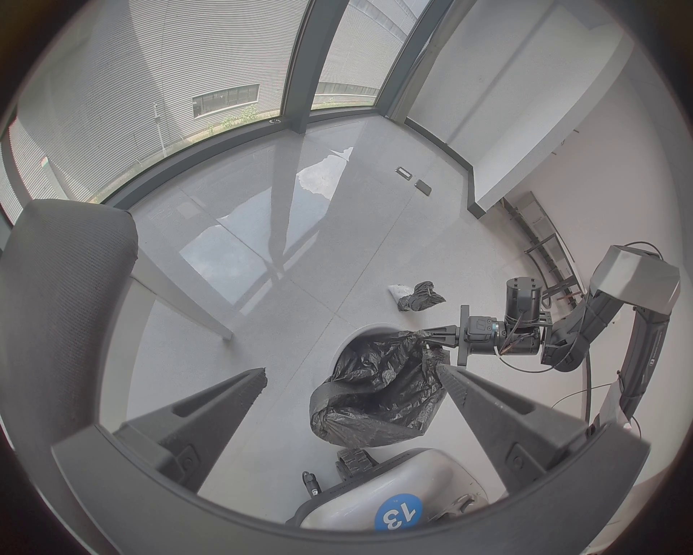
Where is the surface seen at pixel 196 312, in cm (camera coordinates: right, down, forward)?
(-20.8, 4.8, 21.7)

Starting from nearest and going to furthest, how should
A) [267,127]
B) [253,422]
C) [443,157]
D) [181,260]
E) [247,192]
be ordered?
[253,422] → [181,260] → [247,192] → [267,127] → [443,157]

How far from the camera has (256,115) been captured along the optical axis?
28.71 inches

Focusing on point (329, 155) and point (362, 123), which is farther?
point (362, 123)

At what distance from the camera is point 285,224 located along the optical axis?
2.125ft

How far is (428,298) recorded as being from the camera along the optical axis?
0.54 metres

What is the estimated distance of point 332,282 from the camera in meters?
0.61

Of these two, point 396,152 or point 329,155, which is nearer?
point 329,155

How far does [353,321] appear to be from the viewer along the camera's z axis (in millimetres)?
581

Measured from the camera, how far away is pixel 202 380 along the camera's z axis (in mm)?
363

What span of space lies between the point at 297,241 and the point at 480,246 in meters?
1.19

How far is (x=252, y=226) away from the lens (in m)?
0.59

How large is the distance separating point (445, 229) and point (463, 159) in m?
1.64

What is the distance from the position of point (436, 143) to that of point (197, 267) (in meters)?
2.63

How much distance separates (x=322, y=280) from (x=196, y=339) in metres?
0.41

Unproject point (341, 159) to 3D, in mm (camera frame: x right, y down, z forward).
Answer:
(-25, -681, 965)

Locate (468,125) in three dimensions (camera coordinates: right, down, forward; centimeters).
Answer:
(139.1, -173.0, 149.7)

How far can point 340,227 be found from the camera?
0.73 m

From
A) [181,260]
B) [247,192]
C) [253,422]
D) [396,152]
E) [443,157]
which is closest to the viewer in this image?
[253,422]

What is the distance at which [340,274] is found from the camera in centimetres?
63.8

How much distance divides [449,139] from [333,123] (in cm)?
152.1

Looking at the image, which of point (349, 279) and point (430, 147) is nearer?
point (349, 279)

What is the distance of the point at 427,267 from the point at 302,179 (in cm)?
69.5
